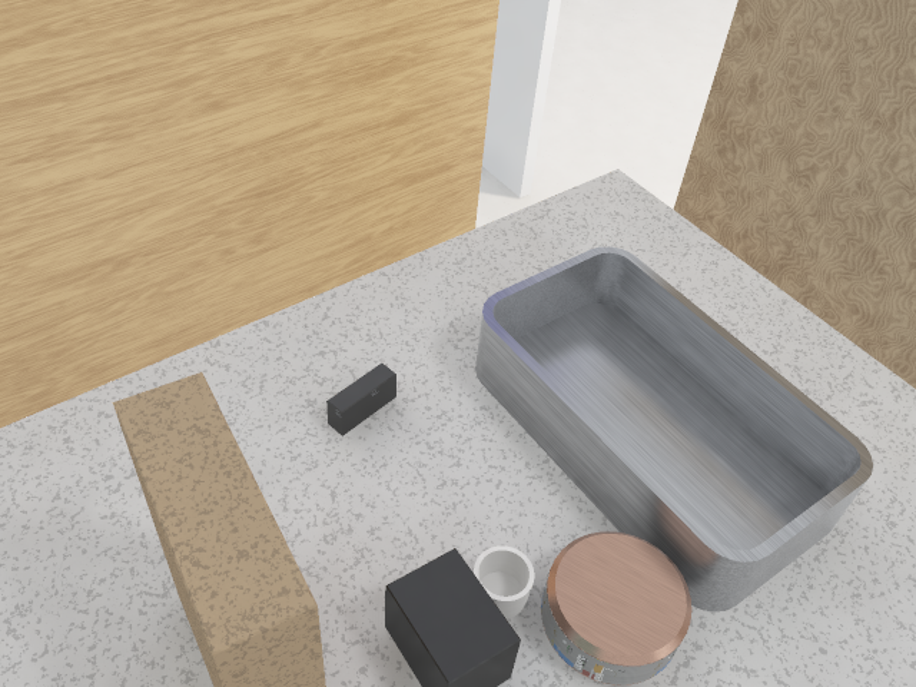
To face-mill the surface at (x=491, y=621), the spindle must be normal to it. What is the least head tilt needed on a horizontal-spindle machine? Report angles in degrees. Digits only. 90
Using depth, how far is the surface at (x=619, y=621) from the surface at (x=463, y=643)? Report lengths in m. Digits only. 0.095
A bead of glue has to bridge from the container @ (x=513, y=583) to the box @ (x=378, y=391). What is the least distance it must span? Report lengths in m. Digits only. 0.140
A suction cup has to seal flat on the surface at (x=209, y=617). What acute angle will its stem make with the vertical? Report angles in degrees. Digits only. 1
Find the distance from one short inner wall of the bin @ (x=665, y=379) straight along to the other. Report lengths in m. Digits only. 0.243
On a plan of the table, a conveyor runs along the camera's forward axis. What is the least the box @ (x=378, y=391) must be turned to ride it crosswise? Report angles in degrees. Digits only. 47
